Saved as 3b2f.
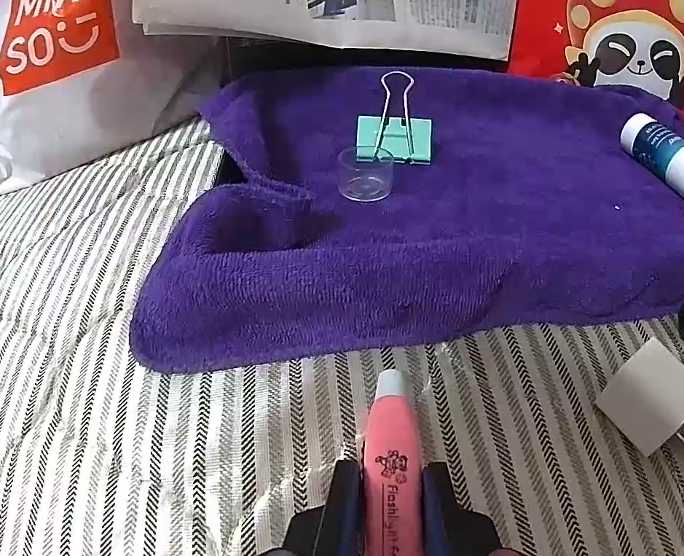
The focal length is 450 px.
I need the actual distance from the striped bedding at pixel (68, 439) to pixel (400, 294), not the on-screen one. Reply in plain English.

Straight-line distance, the striped bedding at pixel (68, 439) to pixel (400, 294): 12.6cm.

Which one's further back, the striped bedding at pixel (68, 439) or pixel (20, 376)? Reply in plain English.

Of the two, the striped bedding at pixel (68, 439) and pixel (20, 376), the farther is pixel (20, 376).

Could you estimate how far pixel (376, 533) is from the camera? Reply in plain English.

Pixel (376, 533) has a depth from the camera of 9.5cm.

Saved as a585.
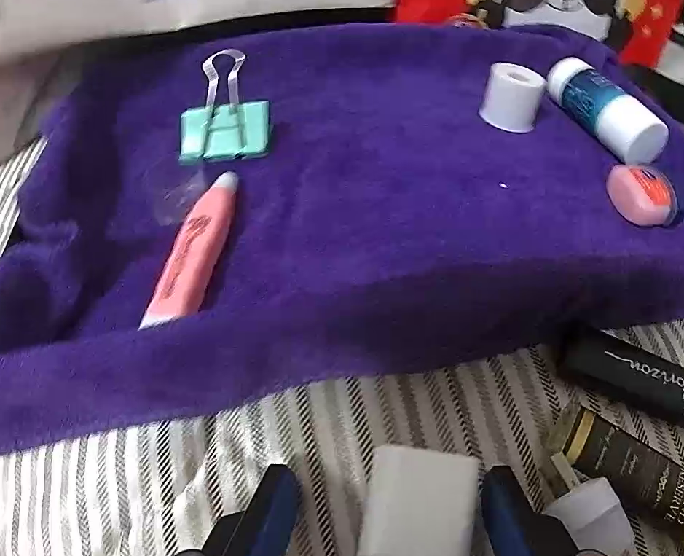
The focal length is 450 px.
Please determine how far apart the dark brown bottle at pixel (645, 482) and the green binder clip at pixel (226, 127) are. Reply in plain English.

The actual distance between the dark brown bottle at pixel (645, 482) and the green binder clip at pixel (226, 127) is close to 22.0cm.

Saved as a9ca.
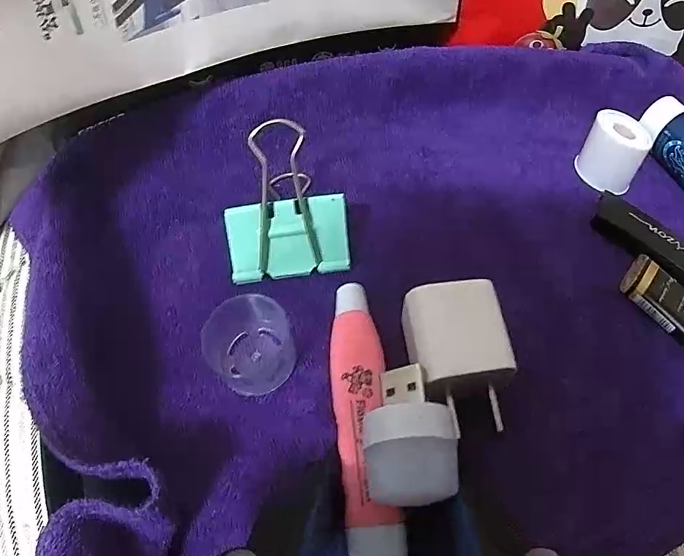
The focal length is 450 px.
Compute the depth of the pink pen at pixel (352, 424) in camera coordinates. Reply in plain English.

Seen from the camera, the pink pen at pixel (352, 424) lies at a depth of 11.6cm.

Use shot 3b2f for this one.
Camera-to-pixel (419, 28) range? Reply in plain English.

Measured from the camera, pixel (419, 28) is 27.5cm away.

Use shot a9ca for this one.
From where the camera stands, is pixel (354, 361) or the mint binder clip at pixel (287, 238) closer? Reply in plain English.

Comparing pixel (354, 361) and the mint binder clip at pixel (287, 238), the smaller distance from the camera belongs to pixel (354, 361).

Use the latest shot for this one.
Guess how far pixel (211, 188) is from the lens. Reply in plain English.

Looking through the camera, pixel (211, 188) is about 17.8cm away.

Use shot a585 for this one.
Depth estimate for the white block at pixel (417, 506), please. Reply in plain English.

The depth of the white block at pixel (417, 506) is 9.6cm.

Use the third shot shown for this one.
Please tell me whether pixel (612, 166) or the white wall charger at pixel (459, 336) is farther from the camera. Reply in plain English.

Comparing how far pixel (612, 166) and the white wall charger at pixel (459, 336) are from the camera, the farther is pixel (612, 166).

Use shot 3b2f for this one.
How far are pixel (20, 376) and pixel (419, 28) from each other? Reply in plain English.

The Euclidean distance from pixel (20, 376) to pixel (419, 28) measures 30.7cm.

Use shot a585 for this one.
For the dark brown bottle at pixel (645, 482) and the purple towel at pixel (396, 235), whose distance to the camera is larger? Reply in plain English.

Between the dark brown bottle at pixel (645, 482) and the purple towel at pixel (396, 235), the more distant from the lens is the purple towel.

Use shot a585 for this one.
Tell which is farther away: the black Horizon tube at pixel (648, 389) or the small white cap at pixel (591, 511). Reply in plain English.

Between the black Horizon tube at pixel (648, 389) and the small white cap at pixel (591, 511), the one lying at greater depth is the black Horizon tube.

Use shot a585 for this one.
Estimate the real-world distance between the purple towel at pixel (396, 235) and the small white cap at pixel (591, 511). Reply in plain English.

The small white cap at pixel (591, 511) lies at a distance from the purple towel at pixel (396, 235) of about 11.8cm.

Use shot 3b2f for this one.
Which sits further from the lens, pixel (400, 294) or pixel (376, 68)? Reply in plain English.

Between pixel (376, 68) and pixel (400, 294), the more distant from the lens is pixel (376, 68).

